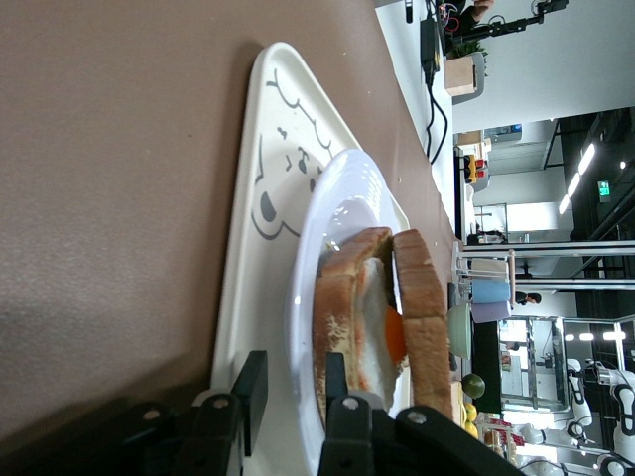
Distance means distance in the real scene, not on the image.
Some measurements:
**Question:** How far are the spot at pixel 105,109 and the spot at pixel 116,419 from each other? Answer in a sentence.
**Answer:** The distance is about 98 millimetres.

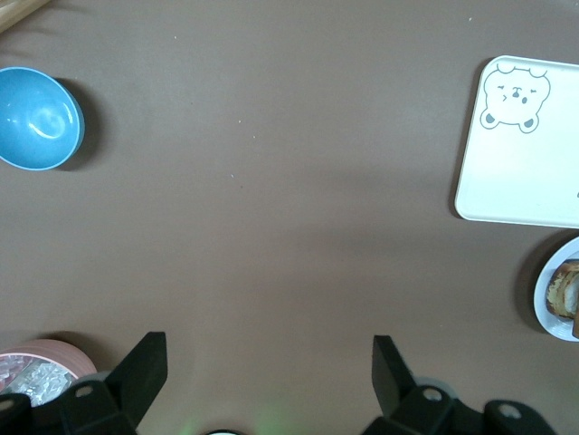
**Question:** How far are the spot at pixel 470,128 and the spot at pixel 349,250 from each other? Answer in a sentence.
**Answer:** The distance is about 286 millimetres.

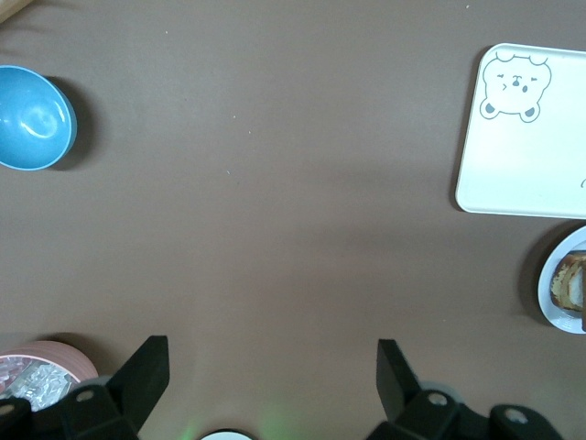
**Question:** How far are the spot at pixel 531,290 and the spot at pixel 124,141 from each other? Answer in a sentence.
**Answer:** The distance is about 764 millimetres.

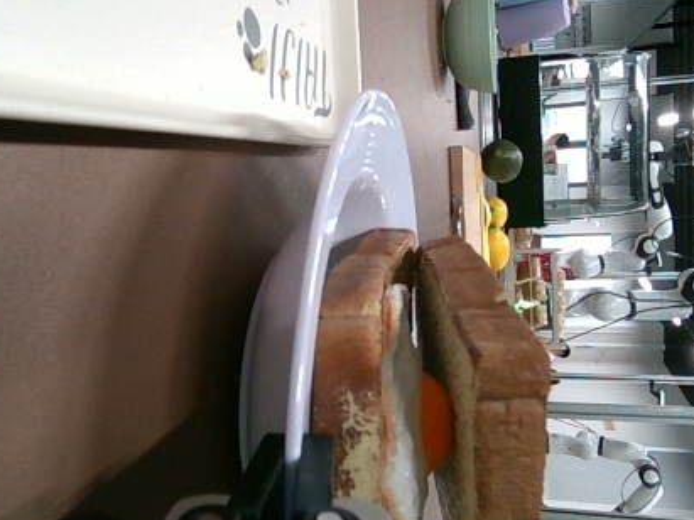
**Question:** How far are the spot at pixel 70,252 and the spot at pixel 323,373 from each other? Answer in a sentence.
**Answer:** The distance is about 70 millimetres.

